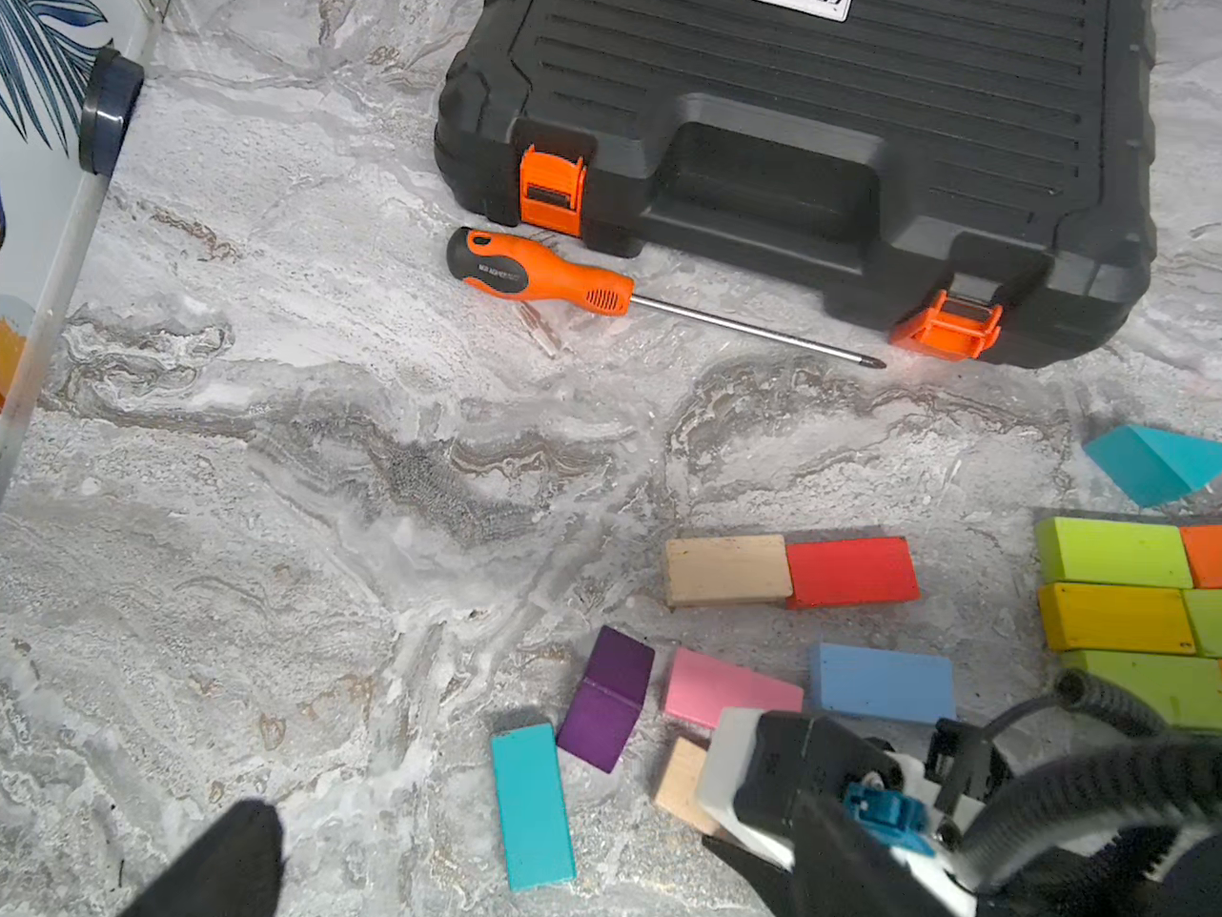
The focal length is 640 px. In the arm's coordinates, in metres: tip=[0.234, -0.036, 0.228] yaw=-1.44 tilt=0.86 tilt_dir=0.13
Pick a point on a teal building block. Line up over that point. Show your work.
Teal building block: pixel (529, 791)
Spot straight below the gripper: (539, 783)
Error right in the picture ≈ -0.004 m
Error up in the picture ≈ -0.002 m
Picture right, in the arm's axes = (cos(yaw), sin(yaw)) = (cos(-1.44), sin(-1.44)) = (0.130, -0.991)
Picture up, in the arm's axes = (-sin(yaw), cos(yaw)) = (0.991, 0.130)
Move = error right × picture right + error up × picture up = -0.004 × (0.130, -0.991) + (-0.002) × (0.991, 0.130) = (-0.003, 0.004) m
Target = tip + move = (0.234, -0.036) + (-0.003, 0.004) = (0.231, -0.032) m
Distance to move = √((-0.003)² + 0.004²) = 0.005 m
Lined up before moving (within 0.02 m)? 0.005 < 0.02, so yes
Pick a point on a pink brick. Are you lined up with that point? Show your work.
Pink brick: pixel (714, 684)
Spot straight below the gripper: (539, 783)
Error right in the picture ≈ 0.082 m
Error up in the picture ≈ 0.040 m
Picture right, in the arm's axes = (cos(yaw), sin(yaw)) = (cos(-1.44), sin(-1.44)) = (0.130, -0.991)
Picture up, in the arm's axes = (-sin(yaw), cos(yaw)) = (0.991, 0.130)
Move = error right × picture right + error up × picture up = 0.082 × (0.130, -0.991) + 0.040 × (0.991, 0.130) = (0.050, -0.076) m
Target = tip + move = (0.234, -0.036) + (0.050, -0.076) = (0.284, -0.112) m
Distance to move = √(0.050² + (-0.076)²) = 0.091 m
Lined up (within 0.02 m)? 0.091 ≥ 0.02, so no
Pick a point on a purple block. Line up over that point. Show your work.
Purple block: pixel (612, 692)
Spot straight below the gripper: (539, 783)
Error right in the picture ≈ 0.033 m
Error up in the picture ≈ 0.036 m
Picture right, in the arm's axes = (cos(yaw), sin(yaw)) = (cos(-1.44), sin(-1.44)) = (0.130, -0.991)
Picture up, in the arm's axes = (-sin(yaw), cos(yaw)) = (0.991, 0.130)
Move = error right × picture right + error up × picture up = 0.033 × (0.130, -0.991) + 0.036 × (0.991, 0.130) = (0.040, -0.028) m
Target = tip + move = (0.234, -0.036) + (0.040, -0.028) = (0.274, -0.064) m
Distance to move = √(0.040² + (-0.028)²) = 0.049 m
Lined up before moving (within 0.02 m)? 0.049 ≥ 0.02, so no
